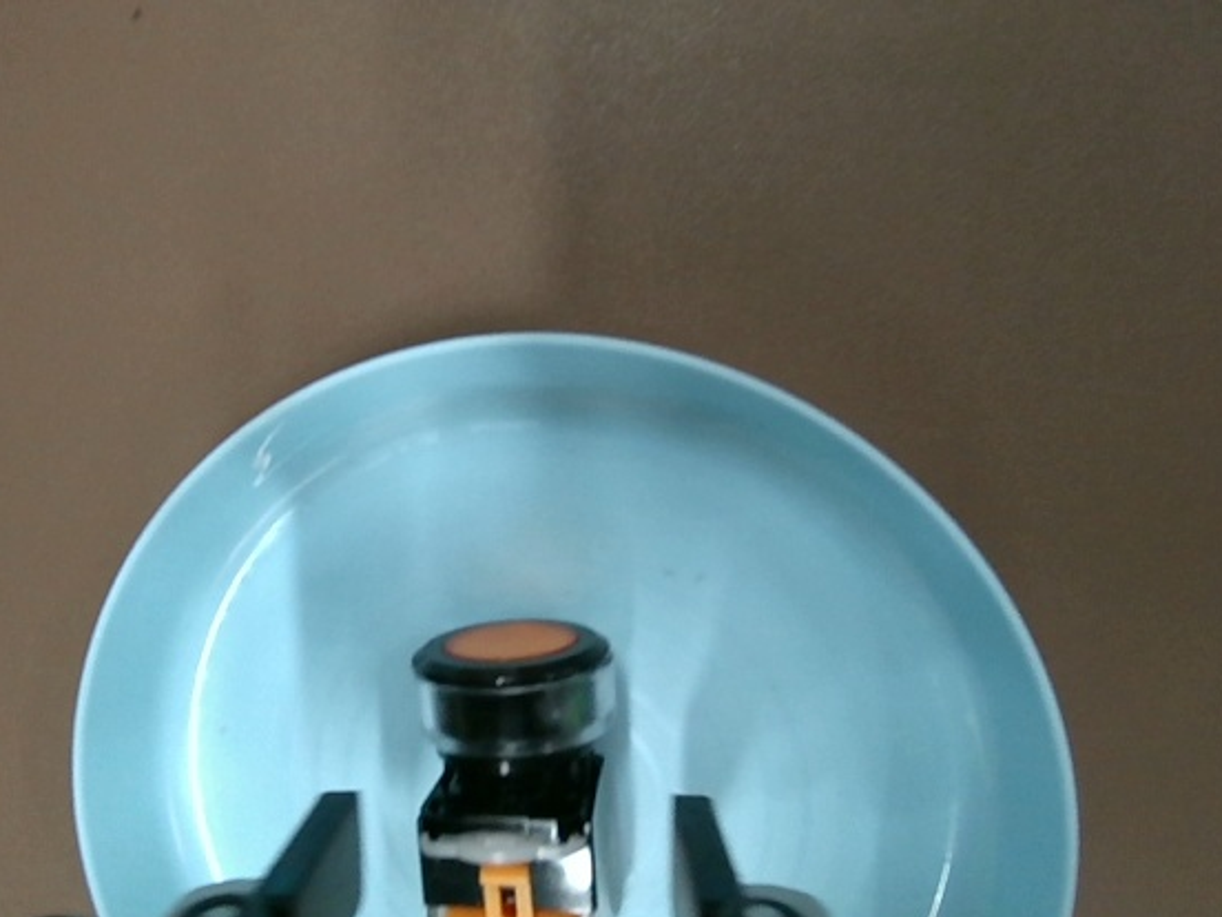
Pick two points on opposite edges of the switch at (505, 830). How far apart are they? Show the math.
True size ~ 2.8 cm
Edge pixels: (419, 830), (594, 830)
Size in the image = 594 - 419 = 175 px
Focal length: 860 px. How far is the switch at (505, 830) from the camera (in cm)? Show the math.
Distance from the camera = focal length * true size / size in the image = 860 * 2.8 / 175 = 13.8 cm
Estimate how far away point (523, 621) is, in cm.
16.3
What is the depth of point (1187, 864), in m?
0.162
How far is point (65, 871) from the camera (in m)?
0.195
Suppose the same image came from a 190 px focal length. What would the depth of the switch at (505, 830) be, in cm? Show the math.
Distance from the camera = focal length * true size / size in the image = 190 * 2.8 / 175 = 3.0 cm
